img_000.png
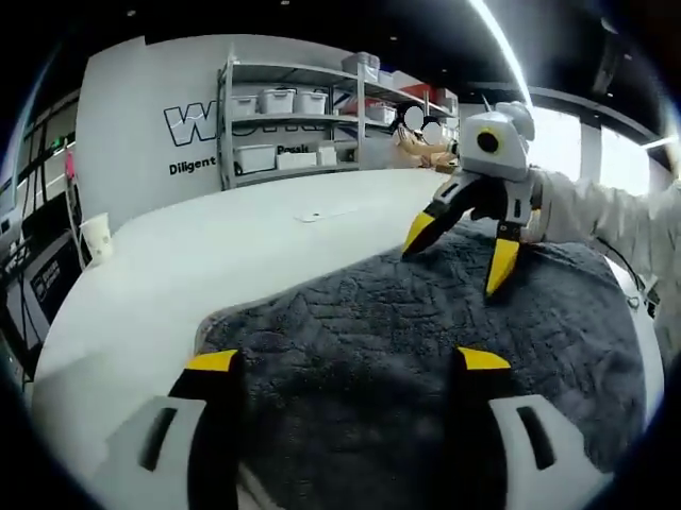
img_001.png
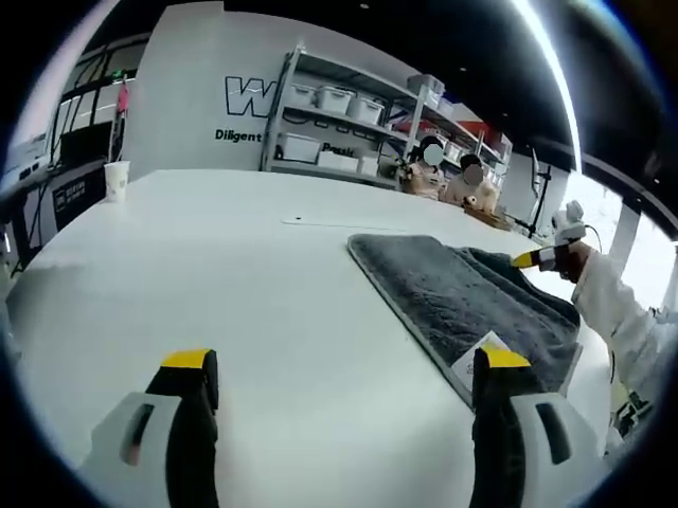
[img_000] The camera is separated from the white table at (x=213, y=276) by 0.201 meters.
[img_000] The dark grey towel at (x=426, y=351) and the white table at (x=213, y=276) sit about 0.204 meters from each other.
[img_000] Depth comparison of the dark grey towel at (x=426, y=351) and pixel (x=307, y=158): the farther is pixel (x=307, y=158).
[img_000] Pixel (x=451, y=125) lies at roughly 4.037 meters from the camera.
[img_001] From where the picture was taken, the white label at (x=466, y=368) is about 0.145 meters away.
